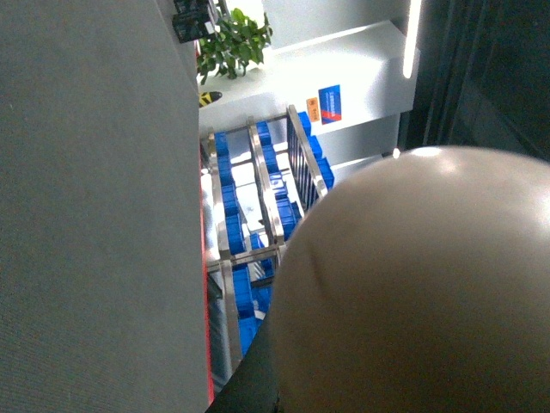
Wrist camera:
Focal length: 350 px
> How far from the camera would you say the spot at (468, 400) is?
about 6.0 centimetres
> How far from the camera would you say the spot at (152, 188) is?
about 61.5 centimetres
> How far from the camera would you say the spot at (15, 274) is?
about 26.9 centimetres
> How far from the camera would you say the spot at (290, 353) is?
about 8.0 centimetres
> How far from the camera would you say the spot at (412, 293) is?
about 6.6 centimetres
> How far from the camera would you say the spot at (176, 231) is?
about 68.1 centimetres
